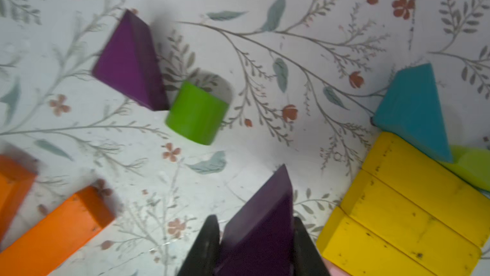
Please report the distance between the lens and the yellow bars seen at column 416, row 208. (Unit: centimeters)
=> approx. 14.3cm
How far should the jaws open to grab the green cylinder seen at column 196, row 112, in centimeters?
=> approx. 3.3cm
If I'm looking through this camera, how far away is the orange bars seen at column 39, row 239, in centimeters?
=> approx. 13.8cm
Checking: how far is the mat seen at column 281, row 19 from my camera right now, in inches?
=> approx. 6.1in
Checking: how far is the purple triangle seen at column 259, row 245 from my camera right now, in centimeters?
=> approx. 7.8cm
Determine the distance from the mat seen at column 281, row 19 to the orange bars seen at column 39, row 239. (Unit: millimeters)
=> approx. 210mm
